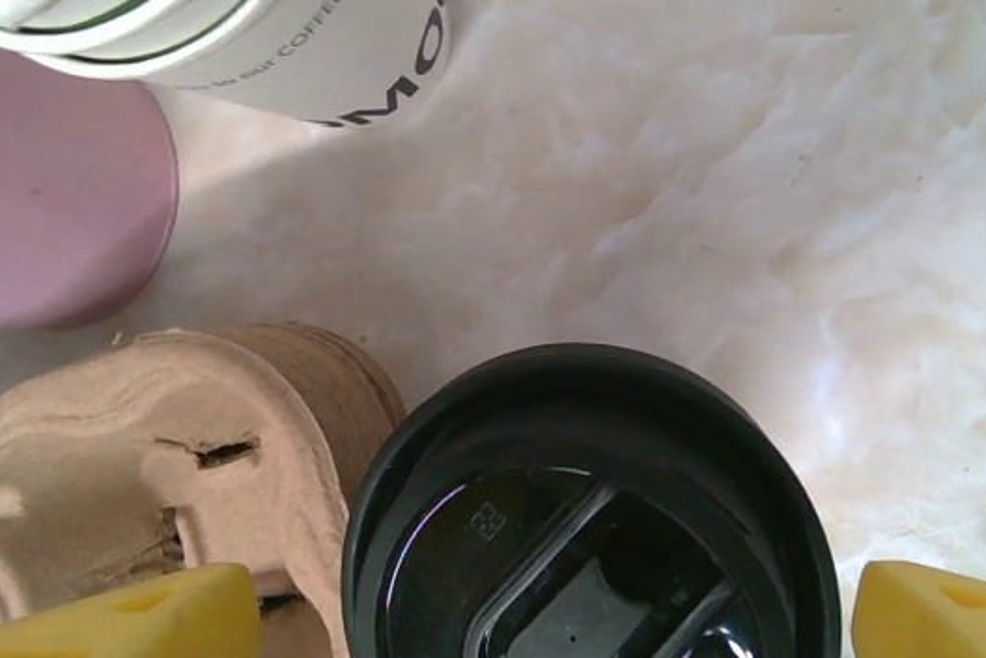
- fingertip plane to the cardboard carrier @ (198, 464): 0.102 metres
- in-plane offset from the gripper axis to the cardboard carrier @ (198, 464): left 0.101 metres and down 0.055 metres
